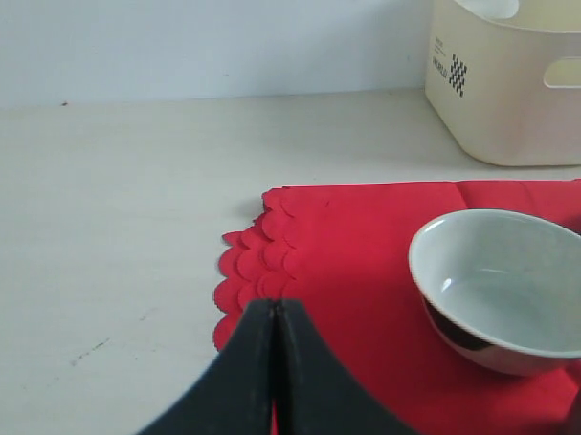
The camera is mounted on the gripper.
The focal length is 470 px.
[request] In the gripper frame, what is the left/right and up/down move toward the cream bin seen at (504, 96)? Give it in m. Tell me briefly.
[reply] You'd go 0.217 meters right and 0.014 meters up.
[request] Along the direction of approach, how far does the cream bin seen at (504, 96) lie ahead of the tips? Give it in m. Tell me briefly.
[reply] 0.356 meters from the fingertips.
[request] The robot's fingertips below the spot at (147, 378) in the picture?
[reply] No.
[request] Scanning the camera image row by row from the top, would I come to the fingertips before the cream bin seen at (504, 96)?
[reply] No.
